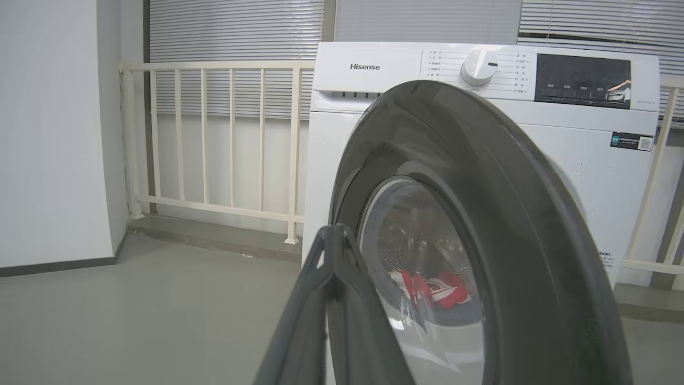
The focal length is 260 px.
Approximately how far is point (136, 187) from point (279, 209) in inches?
29.81

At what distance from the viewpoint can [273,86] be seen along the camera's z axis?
112.6 centimetres

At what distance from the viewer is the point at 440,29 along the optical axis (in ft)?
3.913

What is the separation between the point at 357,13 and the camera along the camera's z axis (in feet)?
4.084

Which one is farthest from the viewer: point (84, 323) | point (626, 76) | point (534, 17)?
point (534, 17)

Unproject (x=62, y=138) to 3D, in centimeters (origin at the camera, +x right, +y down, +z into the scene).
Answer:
(-95.9, -16.7, 87.0)

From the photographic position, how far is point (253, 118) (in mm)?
1162

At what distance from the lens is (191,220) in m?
1.384

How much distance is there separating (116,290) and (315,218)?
85.1 centimetres

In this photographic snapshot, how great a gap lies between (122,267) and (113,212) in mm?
223

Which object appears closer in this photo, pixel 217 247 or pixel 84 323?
pixel 84 323

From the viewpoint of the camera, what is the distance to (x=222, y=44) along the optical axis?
1.325 metres

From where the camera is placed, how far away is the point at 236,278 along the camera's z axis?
1.018 metres

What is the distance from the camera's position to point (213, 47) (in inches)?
52.58

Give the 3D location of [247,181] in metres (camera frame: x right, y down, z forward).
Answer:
(-0.427, -0.023, 1.218)

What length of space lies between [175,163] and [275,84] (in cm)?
63.2

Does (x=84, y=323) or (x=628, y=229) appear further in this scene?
(x=84, y=323)
